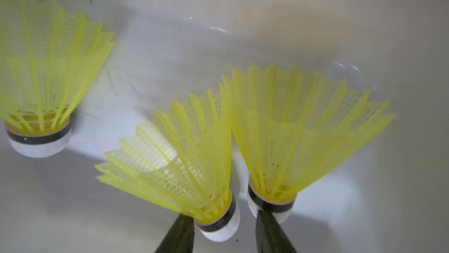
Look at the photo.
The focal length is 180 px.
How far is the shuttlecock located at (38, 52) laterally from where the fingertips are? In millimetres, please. left 106 millimetres
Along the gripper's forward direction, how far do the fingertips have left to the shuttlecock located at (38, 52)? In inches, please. 1.7 inches
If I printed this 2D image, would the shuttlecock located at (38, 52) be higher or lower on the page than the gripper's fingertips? higher
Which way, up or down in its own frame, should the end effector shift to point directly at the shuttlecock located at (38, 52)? up
